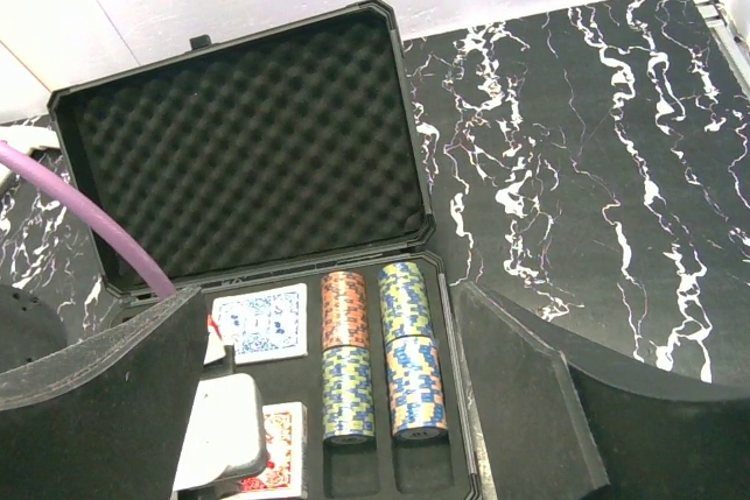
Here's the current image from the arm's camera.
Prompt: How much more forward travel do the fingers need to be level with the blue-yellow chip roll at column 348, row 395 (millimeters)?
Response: approx. 64 mm

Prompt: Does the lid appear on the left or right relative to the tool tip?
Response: left

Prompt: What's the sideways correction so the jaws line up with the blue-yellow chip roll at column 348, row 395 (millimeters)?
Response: 8 mm to the right

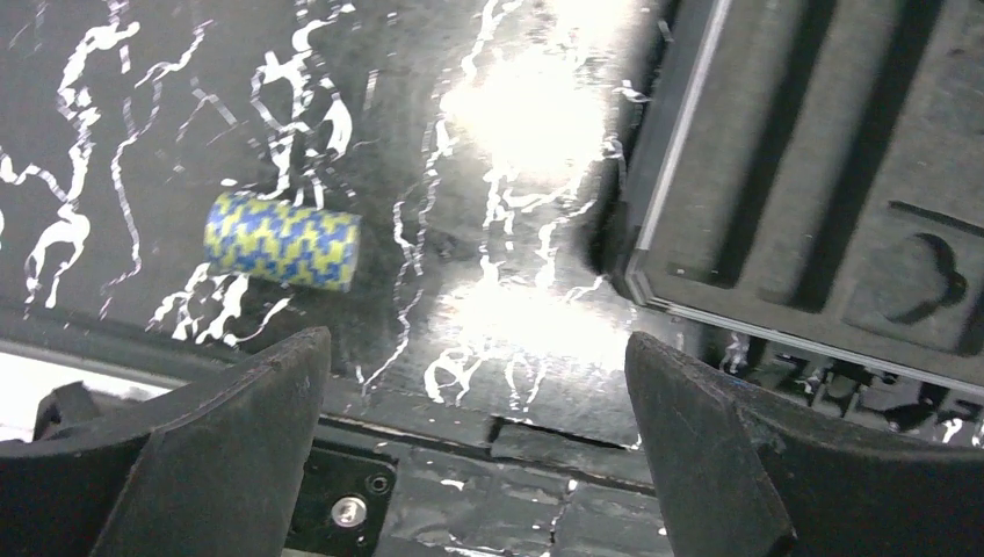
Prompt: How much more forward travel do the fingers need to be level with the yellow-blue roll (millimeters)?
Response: approx. 82 mm

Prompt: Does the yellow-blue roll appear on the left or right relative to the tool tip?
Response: left

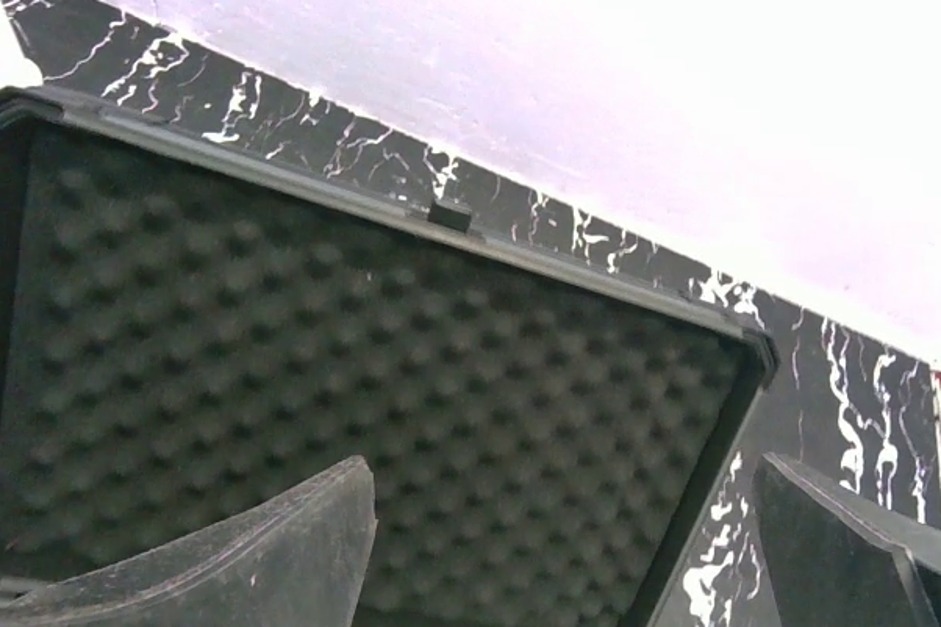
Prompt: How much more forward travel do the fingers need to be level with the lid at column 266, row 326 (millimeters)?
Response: approx. 127 mm

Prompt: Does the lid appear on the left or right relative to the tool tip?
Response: left

